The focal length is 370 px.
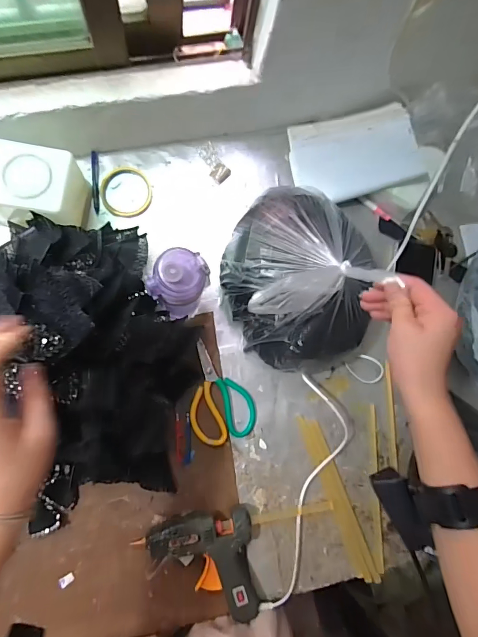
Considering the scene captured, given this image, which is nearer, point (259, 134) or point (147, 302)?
point (147, 302)

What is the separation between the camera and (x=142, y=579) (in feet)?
1.871

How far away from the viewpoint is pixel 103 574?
0.568 meters

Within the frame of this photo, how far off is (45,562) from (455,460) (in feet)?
1.914

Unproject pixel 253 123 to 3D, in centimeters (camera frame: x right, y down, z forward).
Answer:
(2.4, -35.8, 68.1)

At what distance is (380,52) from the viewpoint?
1.900 ft

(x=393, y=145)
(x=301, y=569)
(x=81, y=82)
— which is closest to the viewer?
(x=81, y=82)

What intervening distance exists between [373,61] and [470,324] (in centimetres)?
44.0

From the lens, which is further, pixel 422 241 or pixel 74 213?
pixel 422 241

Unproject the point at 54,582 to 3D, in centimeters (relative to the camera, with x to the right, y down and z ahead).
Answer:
(-28.4, 40.4, 55.2)

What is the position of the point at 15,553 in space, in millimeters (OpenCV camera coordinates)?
(-337, 354, 538)

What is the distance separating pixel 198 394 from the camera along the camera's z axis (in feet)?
2.030

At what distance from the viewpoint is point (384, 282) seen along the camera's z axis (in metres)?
0.410

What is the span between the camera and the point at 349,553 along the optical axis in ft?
2.058

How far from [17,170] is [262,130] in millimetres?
431

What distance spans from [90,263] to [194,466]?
1.196 ft

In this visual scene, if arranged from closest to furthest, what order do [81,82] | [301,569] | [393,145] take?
[81,82], [301,569], [393,145]

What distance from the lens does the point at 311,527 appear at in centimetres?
62.5

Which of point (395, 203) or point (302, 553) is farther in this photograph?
point (395, 203)

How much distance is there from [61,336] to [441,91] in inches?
26.87

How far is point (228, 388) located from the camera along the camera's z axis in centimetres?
63.4

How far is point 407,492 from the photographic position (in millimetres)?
376

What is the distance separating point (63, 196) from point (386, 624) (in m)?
1.336
